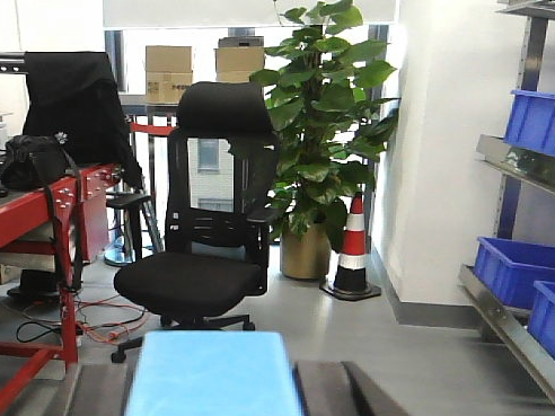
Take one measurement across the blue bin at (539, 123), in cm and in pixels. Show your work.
Physical span ≈ 16.6 cm
Edges: (537, 150), (543, 93)
Span in the image = √((543 − 537)² + (150 − 93)²) = 57 px
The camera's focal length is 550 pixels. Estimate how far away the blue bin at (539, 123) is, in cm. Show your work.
Distance = focal length × physical span / span in the image = 550 × 16.6 / 57 = 160.2 cm
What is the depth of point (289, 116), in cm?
268.0
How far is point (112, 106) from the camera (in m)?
2.132
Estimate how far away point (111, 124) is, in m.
2.167
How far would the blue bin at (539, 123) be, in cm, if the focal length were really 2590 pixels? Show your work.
Distance = focal length × physical span / span in the image = 2590 × 16.6 / 57 = 754.3 cm
